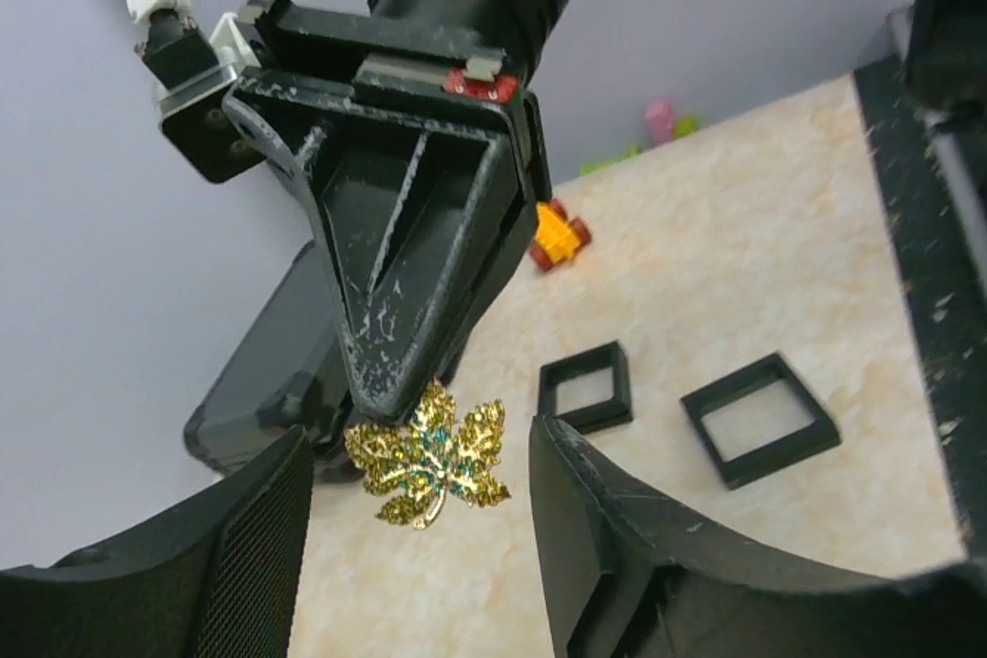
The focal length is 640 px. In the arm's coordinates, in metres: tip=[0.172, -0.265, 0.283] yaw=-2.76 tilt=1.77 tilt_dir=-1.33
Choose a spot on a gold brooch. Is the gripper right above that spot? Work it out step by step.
Gold brooch: pixel (419, 458)
Spot straight below the gripper: (480, 492)
Error right in the image: about -0.012 m
Error up in the image: about 0.011 m
Image right, in the arm's axes = (cos(yaw), sin(yaw)) = (cos(-2.76), sin(-2.76)) = (-0.928, -0.372)
Image up, in the arm's axes = (-sin(yaw), cos(yaw)) = (0.372, -0.928)
Move = error right * image right + error up * image up = -0.012 * (-0.928, -0.372) + 0.011 * (0.372, -0.928) = (0.015, -0.006) m
New position = tip + move = (0.172, -0.265) + (0.015, -0.006) = (0.187, -0.271) m
Length of the move = sqrt(0.015^2 + (-0.006)^2) = 0.016 m
Lined up (within 0.02 m)? 0.016 < 0.02, so yes
